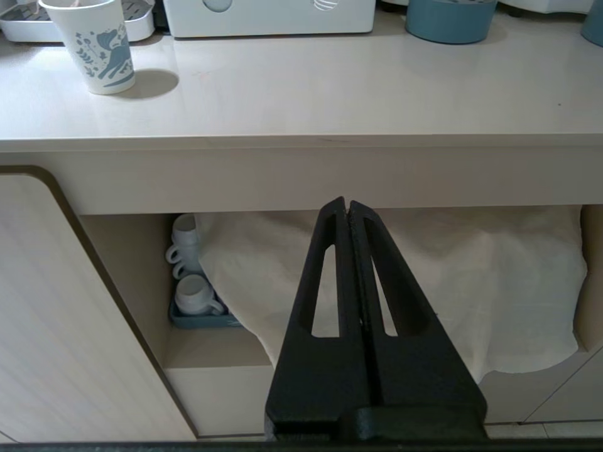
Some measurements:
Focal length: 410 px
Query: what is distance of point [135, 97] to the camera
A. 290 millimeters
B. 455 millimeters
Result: B
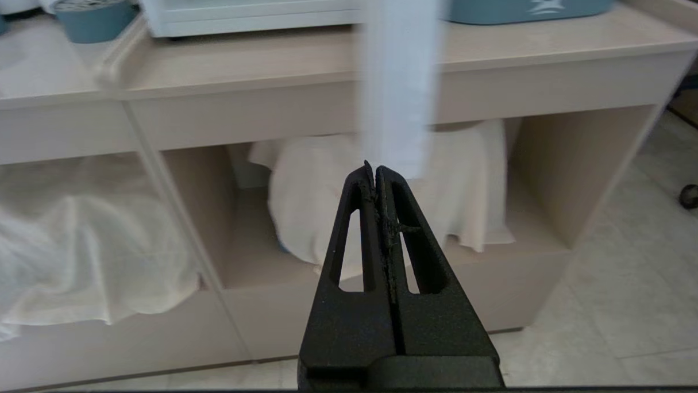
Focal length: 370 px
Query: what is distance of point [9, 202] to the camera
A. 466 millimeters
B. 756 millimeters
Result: B
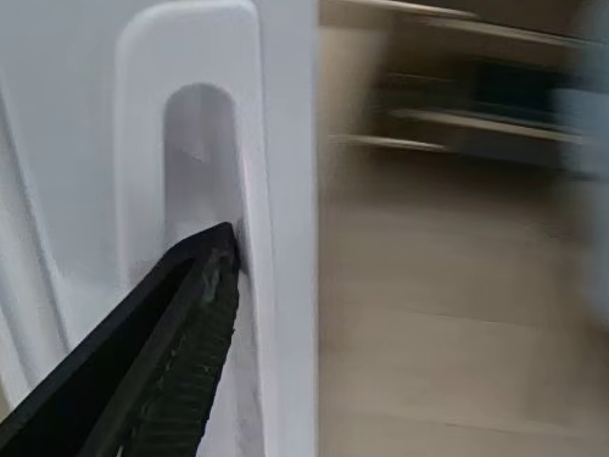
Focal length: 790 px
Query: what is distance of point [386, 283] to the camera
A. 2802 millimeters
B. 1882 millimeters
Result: B
